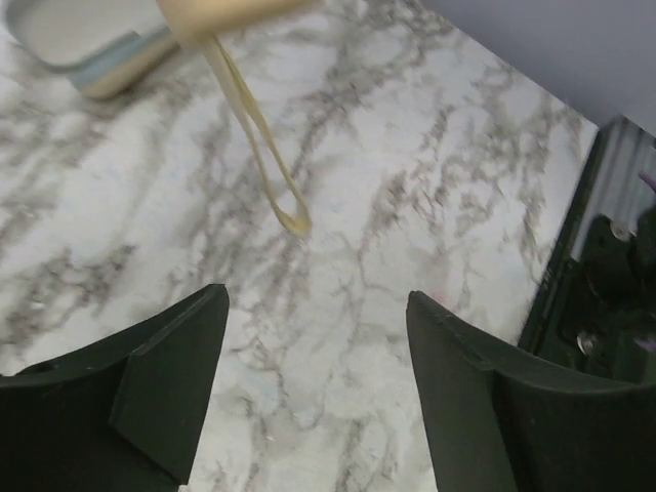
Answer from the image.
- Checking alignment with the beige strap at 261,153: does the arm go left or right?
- left
